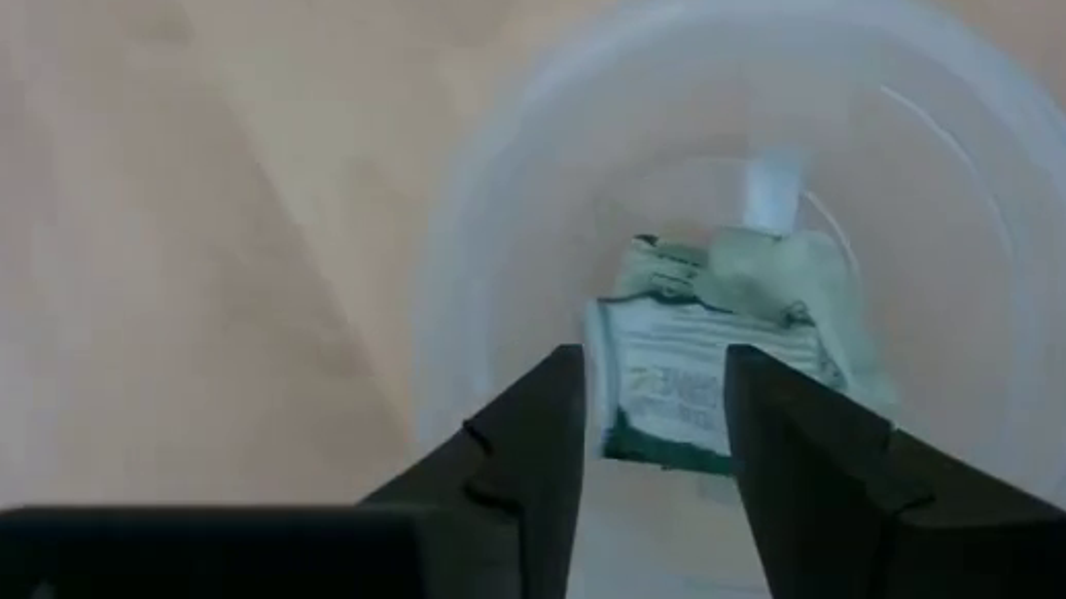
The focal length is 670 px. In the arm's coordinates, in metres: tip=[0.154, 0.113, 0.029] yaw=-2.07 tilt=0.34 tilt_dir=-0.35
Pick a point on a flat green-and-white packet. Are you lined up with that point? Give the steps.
Flat green-and-white packet: pixel (671, 377)
Spot straight below the gripper: (647, 355)
Offset right in the image ≈ 0.005 m
Offset up in the image ≈ -0.004 m
Image right, in the arm's axes = (cos(yaw), sin(yaw)) = (cos(-2.07), sin(-2.07)) = (-0.479, -0.878)
Image up, in the arm's axes = (-sin(yaw), cos(yaw)) = (0.878, -0.479)
Move = offset right × image right + offset up × image up = 0.005 × (-0.479, -0.878) + (-0.004) × (0.878, -0.479) = (-0.006, -0.002) m
New position = tip + move = (0.154, 0.113) + (-0.006, -0.002) = (0.148, 0.111) m
Distance to move = √((-0.006)² + (-0.002)²) = 0.006 m
Lined up (within 0.02 m)? 0.006 < 0.02, so yes
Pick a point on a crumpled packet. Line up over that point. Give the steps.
Crumpled packet: pixel (754, 270)
Spot straight below the gripper: (647, 355)
Offset right in the image ≈ 0.021 m
Offset up in the image ≈ 0.015 m
Image right, in the arm's axes = (cos(yaw), sin(yaw)) = (cos(-2.07), sin(-2.07)) = (-0.479, -0.878)
Image up, in the arm's axes = (-sin(yaw), cos(yaw)) = (0.878, -0.479)
Move = offset right × image right + offset up × image up = 0.021 × (-0.479, -0.878) + 0.015 × (0.878, -0.479) = (0.003, -0.026) m
New position = tip + move = (0.154, 0.113) + (0.003, -0.026) = (0.157, 0.087) m
Distance to move = √(0.003² + (-0.026)²) = 0.026 m
Lined up before moving (within 0.02 m)? 0.026 ≥ 0.02, so no
